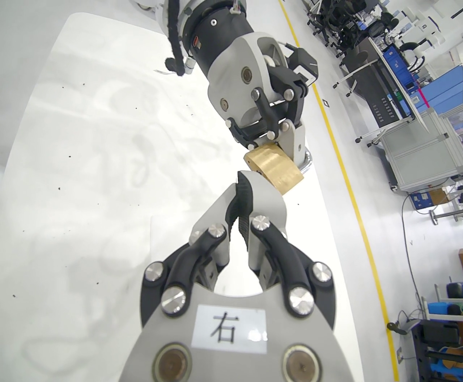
Along whichever side is longest, how long is the white label at (221, 328)?
Answer: 2.3 cm
